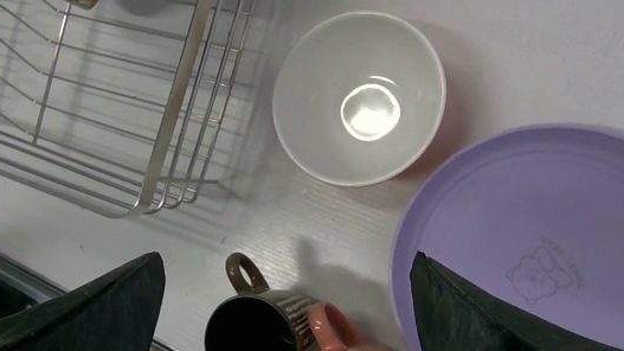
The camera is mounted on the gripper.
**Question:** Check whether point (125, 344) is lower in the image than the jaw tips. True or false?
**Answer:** True.

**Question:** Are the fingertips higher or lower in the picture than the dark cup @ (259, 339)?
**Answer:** Higher.

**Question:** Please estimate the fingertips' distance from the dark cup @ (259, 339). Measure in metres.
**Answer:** 0.212

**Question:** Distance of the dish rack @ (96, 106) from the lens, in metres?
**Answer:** 0.458

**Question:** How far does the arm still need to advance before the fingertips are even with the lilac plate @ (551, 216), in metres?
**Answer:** 0.115

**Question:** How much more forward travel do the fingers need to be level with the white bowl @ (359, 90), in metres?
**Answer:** 0.220

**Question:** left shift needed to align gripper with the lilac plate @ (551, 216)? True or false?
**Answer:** False.

